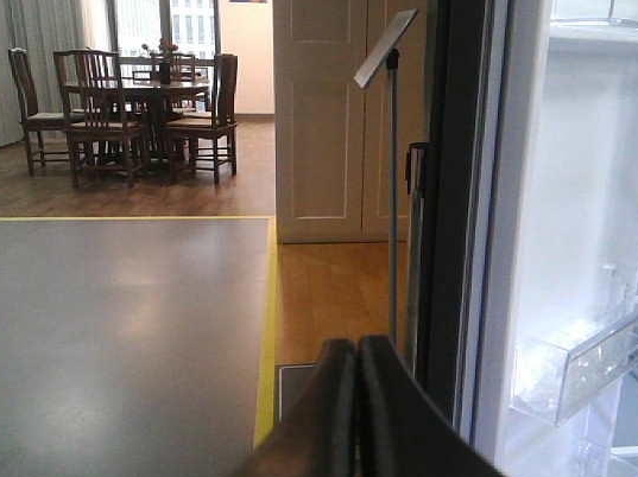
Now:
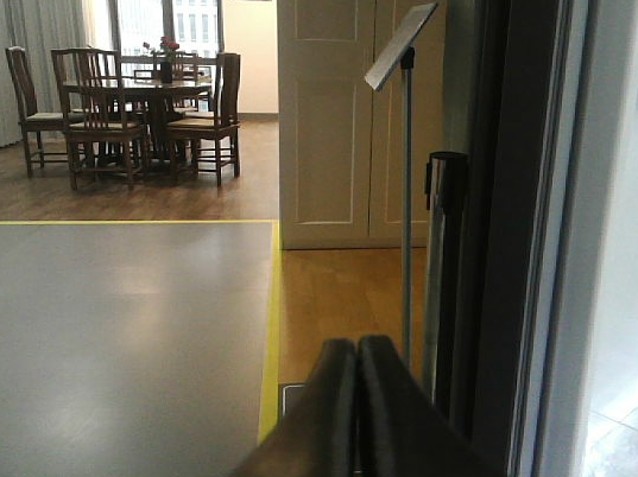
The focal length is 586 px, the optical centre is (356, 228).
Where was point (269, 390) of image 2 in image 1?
[266, 372]
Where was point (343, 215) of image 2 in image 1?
[337, 210]
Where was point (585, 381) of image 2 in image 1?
[512, 310]
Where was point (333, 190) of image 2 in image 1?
[327, 186]
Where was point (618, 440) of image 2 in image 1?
[539, 358]
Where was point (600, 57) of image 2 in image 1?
[516, 58]
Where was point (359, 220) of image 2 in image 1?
[352, 215]
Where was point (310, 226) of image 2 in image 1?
[305, 221]
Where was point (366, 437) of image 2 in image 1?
on the gripper
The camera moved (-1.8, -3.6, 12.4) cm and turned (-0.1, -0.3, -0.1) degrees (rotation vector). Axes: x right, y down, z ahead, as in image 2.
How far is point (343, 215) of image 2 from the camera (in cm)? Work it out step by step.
Same point in image 1: (337, 210)
Lens distortion: small
Without the rotation = (337, 210) rotated by (0.1, 0.3, 0.1) degrees = (340, 209)
Disparity in y = 209 - 215 = -6 px, too small to triangulate
Depth by eye: about 345.9 cm
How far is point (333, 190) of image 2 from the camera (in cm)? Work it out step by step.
Same point in image 1: (327, 186)
Lens distortion: small
Without the rotation = (327, 186) rotated by (0.1, 0.3, 0.1) degrees = (330, 185)
Disparity in y = 185 - 190 = -5 px, too small to triangulate
Depth by eye: about 341.4 cm
